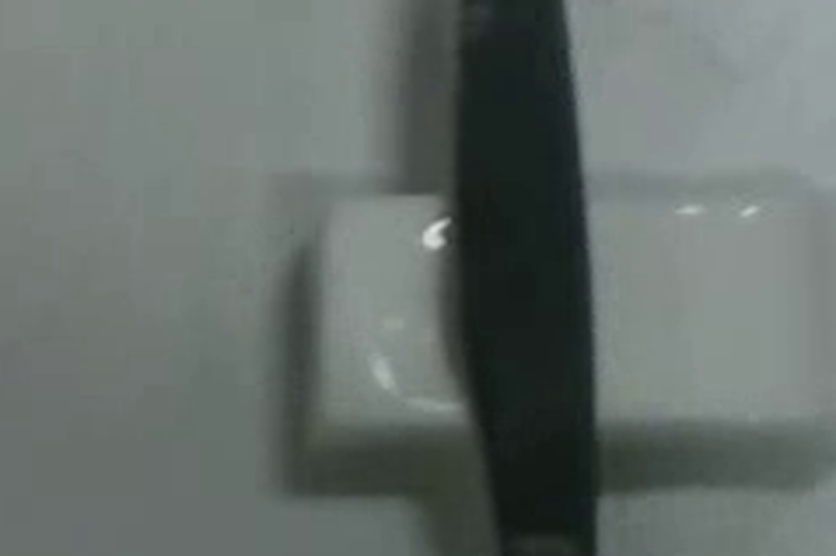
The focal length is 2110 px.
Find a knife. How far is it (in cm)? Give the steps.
Location: (515, 208)
Opposite edges: (473, 422), (592, 415)
Size in the image = √((592 - 473)² + (422 - 415)²) = 119 px
Physical size ≈ 1.5 cm
Distance from the camera = focal length × physical size / size in the image = 2110 × 1.5 / 119 = 26.6 cm
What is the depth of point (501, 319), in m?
0.266
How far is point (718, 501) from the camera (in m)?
0.280
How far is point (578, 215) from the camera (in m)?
0.269
